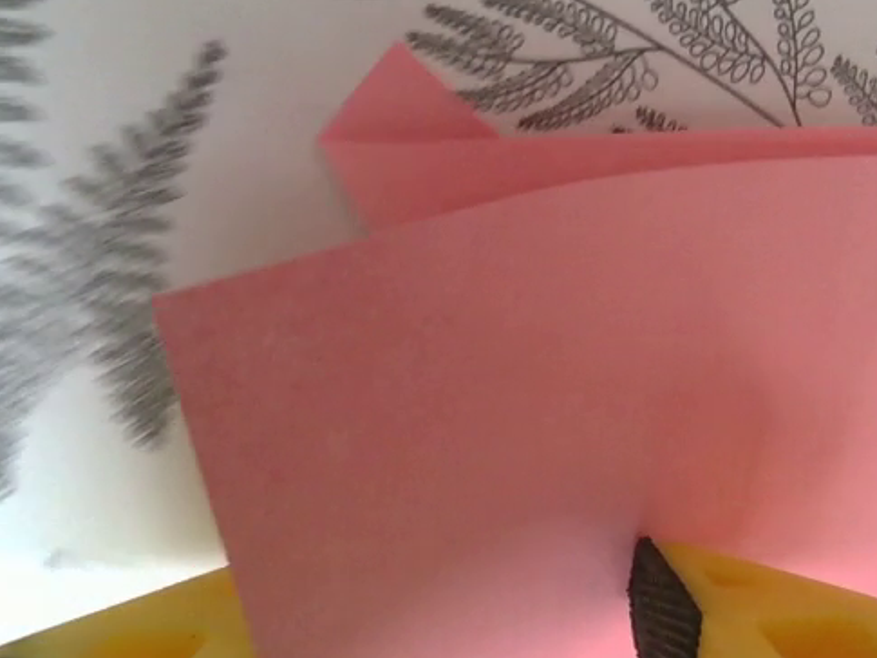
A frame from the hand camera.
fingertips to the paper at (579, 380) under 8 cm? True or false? true
